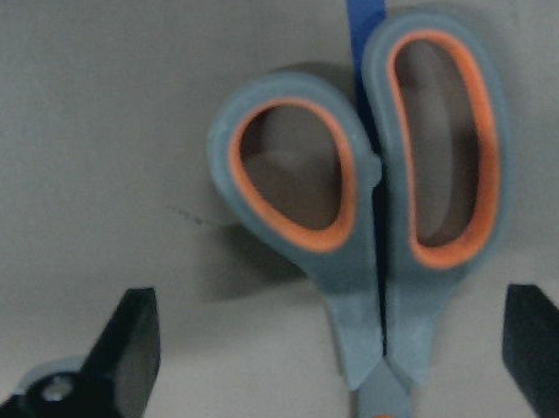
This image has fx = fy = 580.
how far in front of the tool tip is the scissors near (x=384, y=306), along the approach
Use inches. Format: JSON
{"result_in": 0.3}

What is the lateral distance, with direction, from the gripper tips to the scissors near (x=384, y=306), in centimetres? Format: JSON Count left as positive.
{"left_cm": -1.6}

